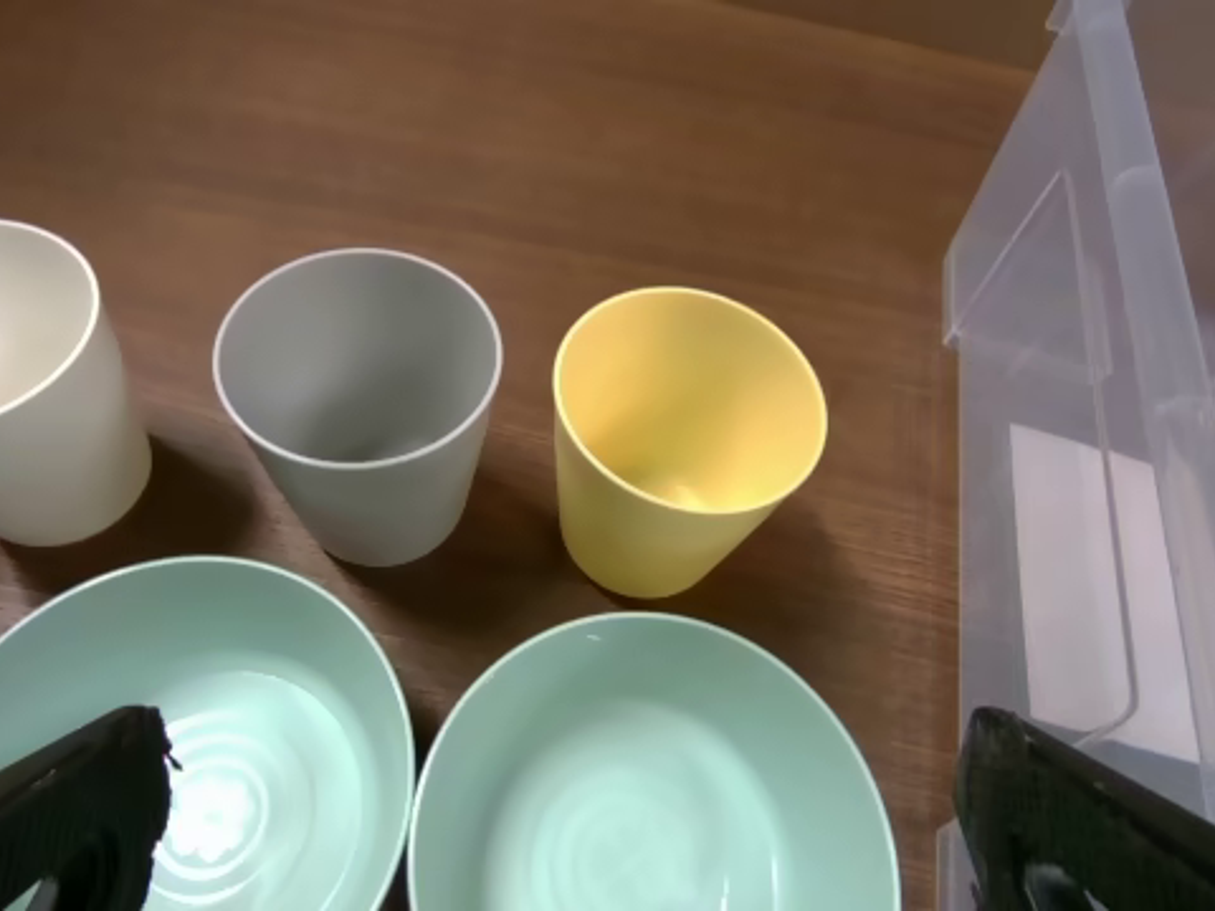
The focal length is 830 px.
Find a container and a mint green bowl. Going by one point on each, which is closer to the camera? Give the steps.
Container: pixel (1160, 264), depth ≈ 19.8 cm
Mint green bowl: pixel (649, 783), depth ≈ 24.9 cm
Depths: 19.8 < 24.9
Closer: container
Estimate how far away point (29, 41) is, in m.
0.42
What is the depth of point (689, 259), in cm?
37.6
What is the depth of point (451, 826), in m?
0.21
